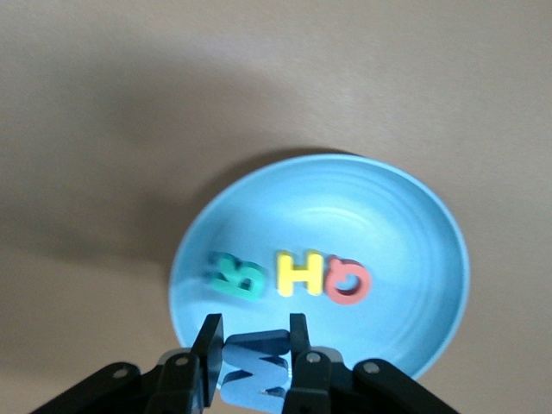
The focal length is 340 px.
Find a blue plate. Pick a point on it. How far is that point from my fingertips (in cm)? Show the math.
Where the fingertips would meet: at (255, 329), depth ≈ 16.4 cm
Blue plate: at (354, 210), depth ≈ 22.4 cm
Ahead = object depth − fingertip depth = 22.4 − 16.4 = 6.0 cm
Right of the fingertips ≈ 6.2 cm
Down from the fingertips ≈ -5.8 cm
Distance = √(ahead² + right² + down²) = √(6.0² + 6.2² + (-5.8)²) = 10.4 cm
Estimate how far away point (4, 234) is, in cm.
21.9
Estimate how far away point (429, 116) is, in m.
0.214
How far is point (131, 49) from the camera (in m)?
0.191
